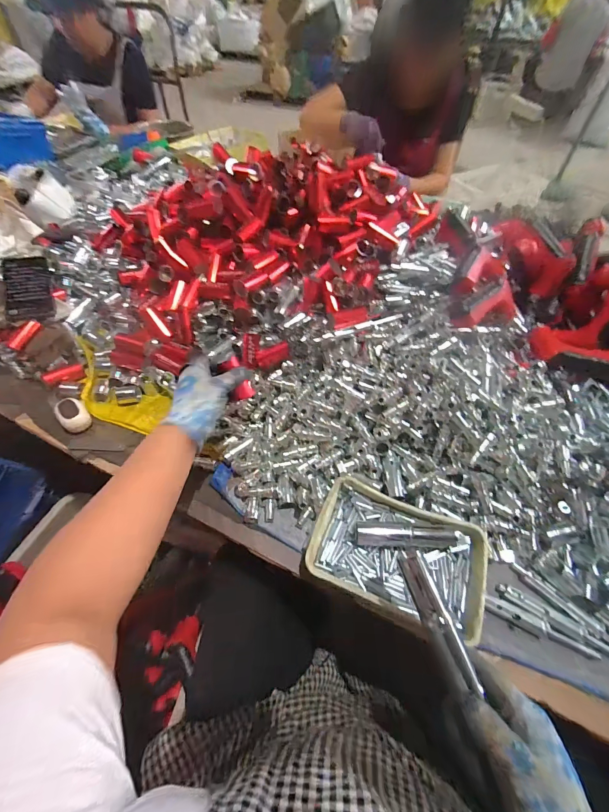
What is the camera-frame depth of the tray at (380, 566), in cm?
41.2
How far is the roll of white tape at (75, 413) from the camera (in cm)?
53.8
